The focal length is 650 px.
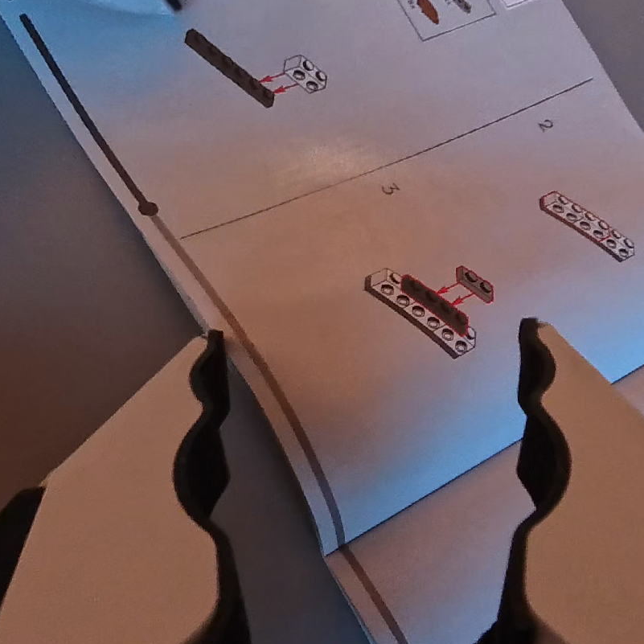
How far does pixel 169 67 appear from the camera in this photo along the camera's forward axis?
20.2cm

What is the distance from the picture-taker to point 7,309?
0.171 metres

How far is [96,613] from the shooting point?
0.072m

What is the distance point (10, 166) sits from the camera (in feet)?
0.601

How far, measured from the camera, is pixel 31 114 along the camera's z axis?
18.9cm

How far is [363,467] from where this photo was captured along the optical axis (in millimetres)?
172

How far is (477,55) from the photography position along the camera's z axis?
22.8cm

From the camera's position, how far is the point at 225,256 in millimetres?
186
